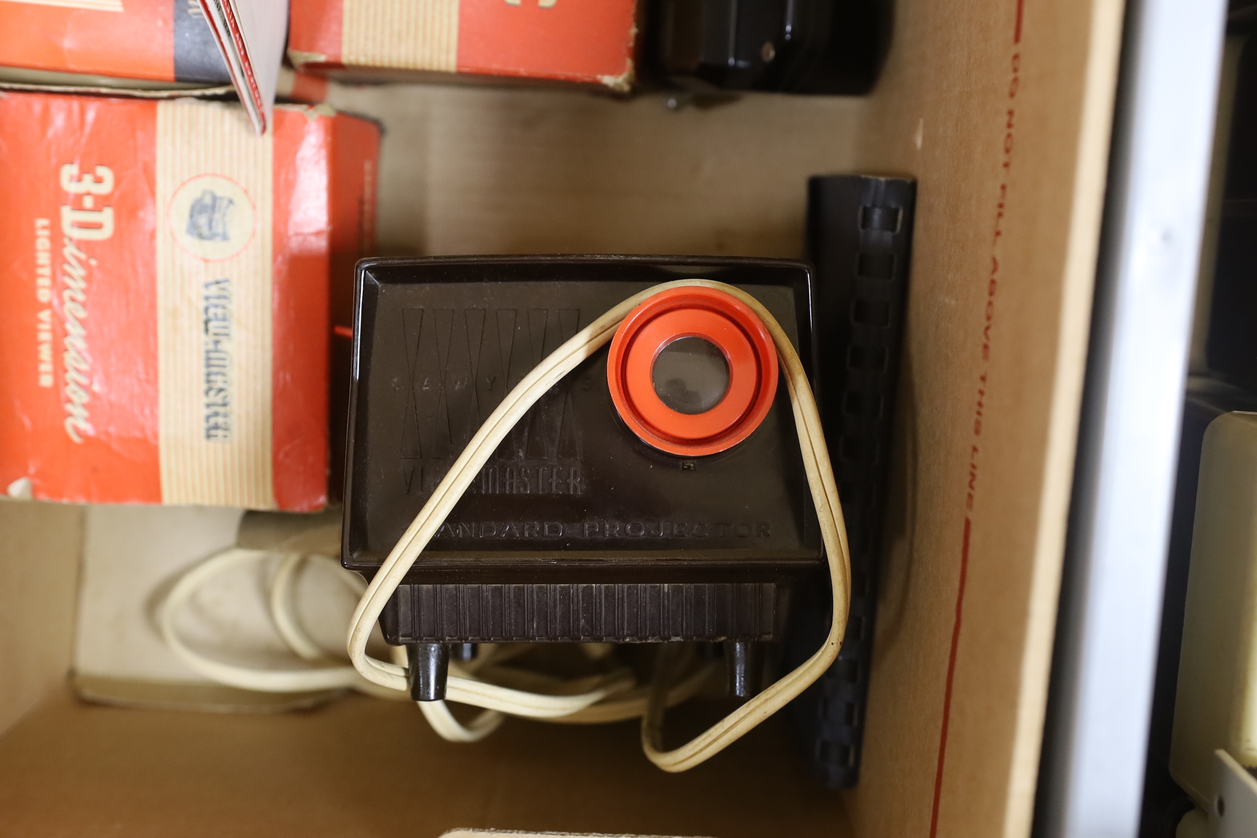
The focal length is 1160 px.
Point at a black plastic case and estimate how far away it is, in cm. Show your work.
Location: (565, 464)
Edge pixels: (354, 366), (821, 580)
Apparent size = √((821 − 354)² + (580 − 366)²) = 514 px
Real size ≈ 15.2 cm
Distance from the camera = focal length × real size / apparent size = 1160 × 15.2 / 514 = 34.3 cm
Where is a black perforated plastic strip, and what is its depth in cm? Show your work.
Location: (853, 436)
Edge pixels: (832, 783), (867, 180)
Apparent size = √((867 − 832)² + (783 − 180)²) = 604 px
Real size ≈ 20.1 cm
Distance from the camera = focal length × real size / apparent size = 1160 × 20.1 / 604 = 38.6 cm
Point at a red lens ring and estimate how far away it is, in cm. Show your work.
Location: (708, 327)
Edge pixels: (611, 348), (775, 391)
Apparent size = √((775 − 611)² + (391 − 348)²) = 170 px
Real size ≈ 4.8 cm
Distance from the camera = focal length × real size / apparent size = 1160 × 4.8 / 170 = 32.8 cm
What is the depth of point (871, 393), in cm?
38.0
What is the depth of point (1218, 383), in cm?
37.5
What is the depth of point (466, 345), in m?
0.35
